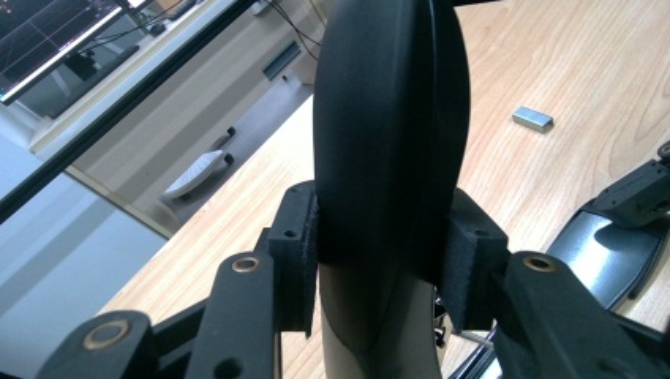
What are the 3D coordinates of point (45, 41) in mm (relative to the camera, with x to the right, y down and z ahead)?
(-1185, -602, 1391)

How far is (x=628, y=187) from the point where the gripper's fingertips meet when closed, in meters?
0.188

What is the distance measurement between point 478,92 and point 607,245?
0.228 m

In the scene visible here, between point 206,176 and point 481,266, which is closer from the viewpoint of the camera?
point 481,266

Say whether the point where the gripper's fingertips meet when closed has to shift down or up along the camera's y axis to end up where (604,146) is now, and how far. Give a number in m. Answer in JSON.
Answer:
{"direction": "up", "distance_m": 0.042}

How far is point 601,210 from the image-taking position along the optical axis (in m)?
0.217

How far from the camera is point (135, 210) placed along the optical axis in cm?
135.9

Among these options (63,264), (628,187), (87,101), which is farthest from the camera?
(63,264)

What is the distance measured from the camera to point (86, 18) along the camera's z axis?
1.458 meters

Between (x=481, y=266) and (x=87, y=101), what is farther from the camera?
(x=87, y=101)

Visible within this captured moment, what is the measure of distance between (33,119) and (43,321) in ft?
2.985

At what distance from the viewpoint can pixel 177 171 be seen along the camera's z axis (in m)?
1.458

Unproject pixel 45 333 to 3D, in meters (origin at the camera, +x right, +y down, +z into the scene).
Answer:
(-1.078, 0.538, 1.264)

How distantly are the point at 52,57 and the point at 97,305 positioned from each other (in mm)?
1039

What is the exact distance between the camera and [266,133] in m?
2.011

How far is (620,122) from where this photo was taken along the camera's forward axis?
0.277m

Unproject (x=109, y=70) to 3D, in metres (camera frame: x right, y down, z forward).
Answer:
(-0.923, -0.487, 1.391)

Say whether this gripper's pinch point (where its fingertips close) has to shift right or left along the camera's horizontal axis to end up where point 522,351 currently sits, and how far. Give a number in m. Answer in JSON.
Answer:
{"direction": "right", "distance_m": 0.025}

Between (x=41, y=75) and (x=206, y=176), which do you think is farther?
(x=206, y=176)

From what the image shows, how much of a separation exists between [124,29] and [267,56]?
73.1cm

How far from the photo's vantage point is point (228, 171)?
194.4 centimetres

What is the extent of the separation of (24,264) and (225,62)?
1.031m

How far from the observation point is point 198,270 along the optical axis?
445mm

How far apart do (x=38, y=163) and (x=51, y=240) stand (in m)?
0.274

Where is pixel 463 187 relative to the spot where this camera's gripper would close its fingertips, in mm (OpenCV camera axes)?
(109, -9, 203)

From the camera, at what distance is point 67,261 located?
4.043 ft

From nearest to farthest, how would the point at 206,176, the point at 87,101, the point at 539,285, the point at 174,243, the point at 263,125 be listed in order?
the point at 539,285
the point at 174,243
the point at 87,101
the point at 206,176
the point at 263,125
